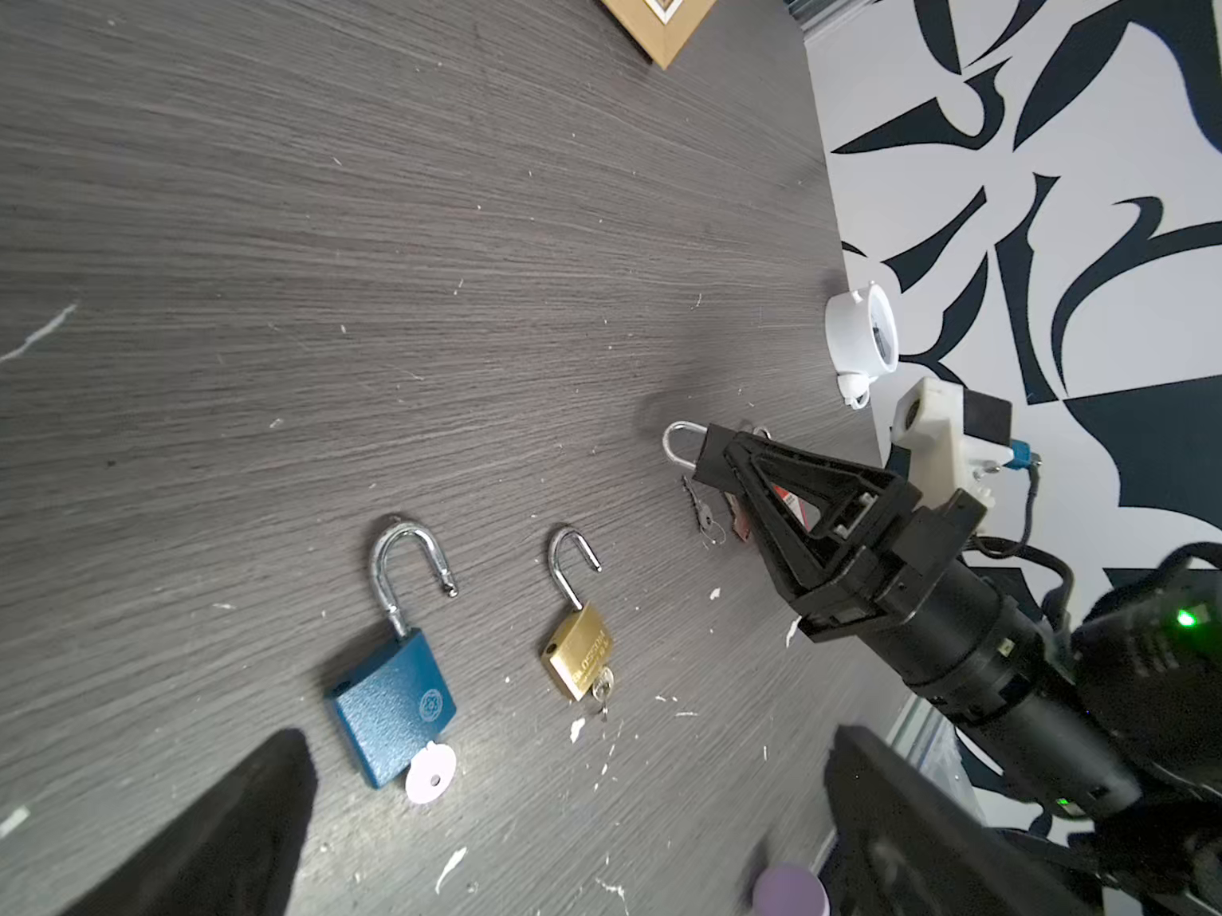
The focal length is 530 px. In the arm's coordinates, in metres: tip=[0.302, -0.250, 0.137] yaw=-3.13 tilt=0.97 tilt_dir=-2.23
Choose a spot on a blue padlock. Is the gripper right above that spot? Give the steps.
Blue padlock: at (395, 705)
Going straight down, the gripper lands at: (316, 686)
Gap right in the image ≈ 0.022 m
Gap up in the image ≈ -0.006 m
Image right, in the arm's axes = (cos(yaw), sin(yaw)) = (cos(-3.13), sin(-3.13)) = (-1.000, -0.012)
Image up, in the arm's axes = (-sin(yaw), cos(yaw)) = (0.012, -1.000)
Move = gap right * image right + gap up * image up = 0.022 * (-1.000, -0.012) + (-0.006) * (0.012, -1.000) = (-0.022, 0.006) m
Target = tip + move = (0.302, -0.250) + (-0.022, 0.006) = (0.280, -0.244) m
Length of the move = sqrt((-0.022)^2 + 0.006^2) = 0.023 m
Lined up (within 0.02 m)? 0.023 >= 0.02, so no
